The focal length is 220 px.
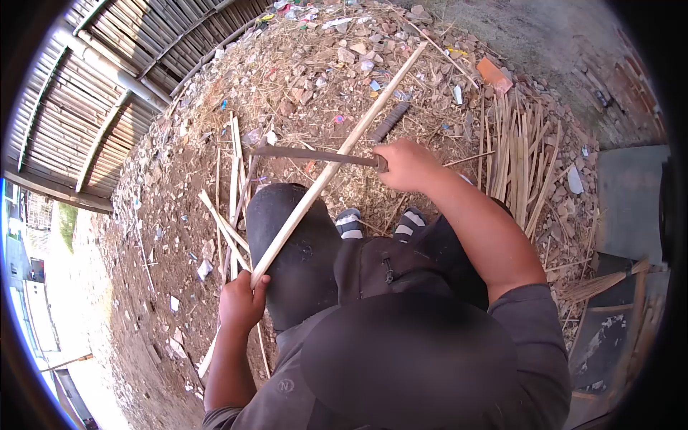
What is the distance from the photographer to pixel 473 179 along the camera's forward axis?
760 millimetres

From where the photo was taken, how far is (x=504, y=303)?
21.9 centimetres

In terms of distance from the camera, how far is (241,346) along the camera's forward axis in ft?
1.029

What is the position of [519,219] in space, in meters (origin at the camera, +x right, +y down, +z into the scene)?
(0.672, 0.027, 0.630)

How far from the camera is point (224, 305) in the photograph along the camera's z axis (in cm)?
33.9

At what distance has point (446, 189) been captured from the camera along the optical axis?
0.308 m

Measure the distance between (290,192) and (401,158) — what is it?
21.2 cm

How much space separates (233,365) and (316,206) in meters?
0.351

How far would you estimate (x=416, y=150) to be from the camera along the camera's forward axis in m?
0.350

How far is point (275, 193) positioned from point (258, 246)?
4.22 inches

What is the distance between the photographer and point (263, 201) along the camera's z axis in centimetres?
40.8

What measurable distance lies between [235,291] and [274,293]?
9.1 cm

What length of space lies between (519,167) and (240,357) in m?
1.052

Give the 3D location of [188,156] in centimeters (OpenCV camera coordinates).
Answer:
(-86.1, -31.4, 100.1)

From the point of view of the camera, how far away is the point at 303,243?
1.304 feet

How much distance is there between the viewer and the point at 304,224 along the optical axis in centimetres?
40.6

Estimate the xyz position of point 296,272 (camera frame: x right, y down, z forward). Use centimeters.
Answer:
(-8.1, 11.2, 39.1)
